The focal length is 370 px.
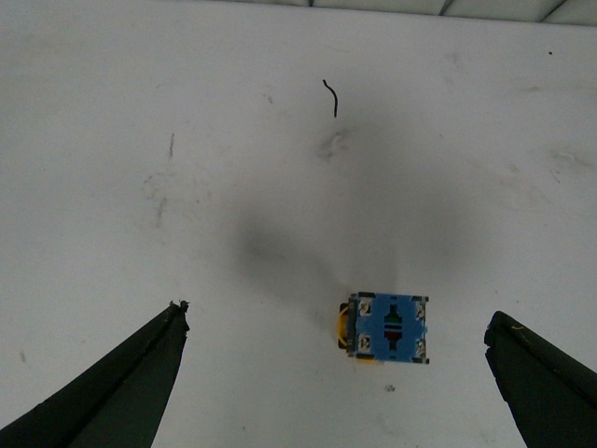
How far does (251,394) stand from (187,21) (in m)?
0.295

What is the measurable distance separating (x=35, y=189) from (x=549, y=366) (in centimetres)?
31.3

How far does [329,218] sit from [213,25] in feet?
0.635

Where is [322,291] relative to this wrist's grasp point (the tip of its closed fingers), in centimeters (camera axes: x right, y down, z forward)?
(0.7, 1.9, 14.0)

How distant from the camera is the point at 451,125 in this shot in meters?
0.277

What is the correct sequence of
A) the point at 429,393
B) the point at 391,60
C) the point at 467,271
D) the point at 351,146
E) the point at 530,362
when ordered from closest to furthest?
the point at 530,362, the point at 429,393, the point at 467,271, the point at 351,146, the point at 391,60

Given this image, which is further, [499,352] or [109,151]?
[109,151]

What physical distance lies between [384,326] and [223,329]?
11.3 centimetres

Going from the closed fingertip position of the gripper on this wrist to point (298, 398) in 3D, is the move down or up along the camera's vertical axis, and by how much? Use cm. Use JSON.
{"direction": "down", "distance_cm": 8.0}

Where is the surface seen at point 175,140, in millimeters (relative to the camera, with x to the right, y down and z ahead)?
(-91, -66, 276)

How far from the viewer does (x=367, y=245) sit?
0.821 ft

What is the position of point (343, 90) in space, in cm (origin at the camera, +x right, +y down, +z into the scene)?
(3.5, -10.8, 28.7)

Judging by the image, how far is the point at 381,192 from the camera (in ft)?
0.858

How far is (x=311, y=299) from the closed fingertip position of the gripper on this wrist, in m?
0.140

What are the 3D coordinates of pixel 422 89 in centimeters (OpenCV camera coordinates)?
(9.6, -10.9, 28.6)

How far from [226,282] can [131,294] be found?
0.063 metres

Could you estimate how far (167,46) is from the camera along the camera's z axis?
0.302 m

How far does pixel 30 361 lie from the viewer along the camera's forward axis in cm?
23.2

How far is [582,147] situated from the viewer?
27.0cm

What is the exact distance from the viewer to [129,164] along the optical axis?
0.888 ft

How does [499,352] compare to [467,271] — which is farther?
[467,271]

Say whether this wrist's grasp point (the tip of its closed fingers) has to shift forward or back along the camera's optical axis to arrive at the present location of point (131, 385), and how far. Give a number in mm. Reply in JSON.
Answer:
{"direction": "back", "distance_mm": 28}

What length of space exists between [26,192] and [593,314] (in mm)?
395

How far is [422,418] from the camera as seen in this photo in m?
0.218

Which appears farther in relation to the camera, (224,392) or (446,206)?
(446,206)

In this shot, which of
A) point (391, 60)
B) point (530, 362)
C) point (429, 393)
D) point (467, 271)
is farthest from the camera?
point (391, 60)

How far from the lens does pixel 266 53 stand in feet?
0.978
